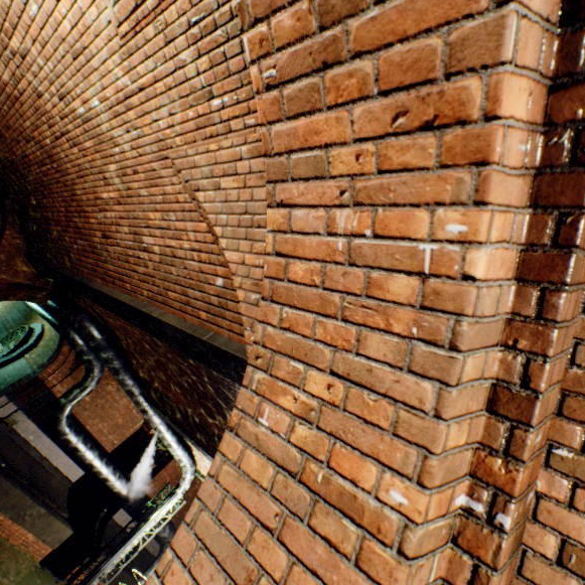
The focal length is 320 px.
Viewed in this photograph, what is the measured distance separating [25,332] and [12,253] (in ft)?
31.2

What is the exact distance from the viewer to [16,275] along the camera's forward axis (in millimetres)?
11363

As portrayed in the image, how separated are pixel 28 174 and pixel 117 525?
55.7 ft

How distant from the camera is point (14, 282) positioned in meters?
11.4

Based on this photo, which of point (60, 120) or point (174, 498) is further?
point (174, 498)

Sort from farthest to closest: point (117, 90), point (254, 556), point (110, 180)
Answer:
point (110, 180) → point (117, 90) → point (254, 556)

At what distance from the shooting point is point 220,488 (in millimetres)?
1082

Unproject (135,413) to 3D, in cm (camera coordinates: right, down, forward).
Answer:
(-764, 593, 1575)

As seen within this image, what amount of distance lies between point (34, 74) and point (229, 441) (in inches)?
195

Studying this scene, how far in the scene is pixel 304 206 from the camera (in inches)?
40.4

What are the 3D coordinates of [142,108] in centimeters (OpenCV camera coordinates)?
(-129, -159, 289)

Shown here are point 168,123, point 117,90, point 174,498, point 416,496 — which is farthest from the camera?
point 174,498

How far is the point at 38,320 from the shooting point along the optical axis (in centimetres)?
1873

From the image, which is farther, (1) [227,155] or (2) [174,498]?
(2) [174,498]

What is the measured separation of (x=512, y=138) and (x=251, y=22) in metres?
0.77

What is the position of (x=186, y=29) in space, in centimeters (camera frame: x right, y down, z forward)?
(-66, -165, 211)

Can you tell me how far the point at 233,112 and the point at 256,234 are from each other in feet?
2.65

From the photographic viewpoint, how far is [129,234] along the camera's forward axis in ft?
14.6

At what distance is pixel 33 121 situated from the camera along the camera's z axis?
4.84 meters

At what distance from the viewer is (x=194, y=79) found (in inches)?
90.0

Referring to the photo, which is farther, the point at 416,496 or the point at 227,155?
the point at 227,155

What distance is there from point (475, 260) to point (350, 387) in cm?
46

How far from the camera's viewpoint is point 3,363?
1562 centimetres
